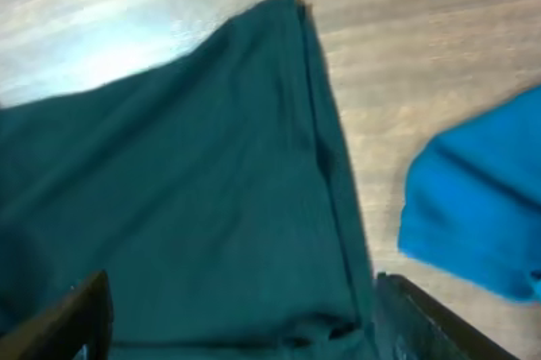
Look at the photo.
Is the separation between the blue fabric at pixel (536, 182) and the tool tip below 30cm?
Yep
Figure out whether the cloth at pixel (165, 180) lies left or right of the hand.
left
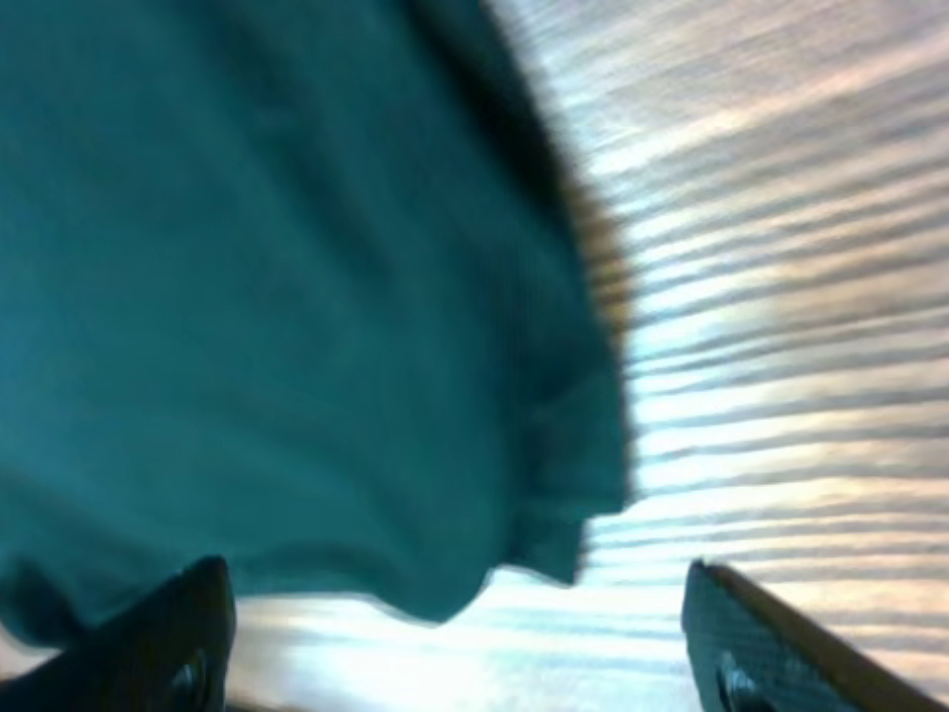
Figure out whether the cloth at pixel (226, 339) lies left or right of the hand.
left
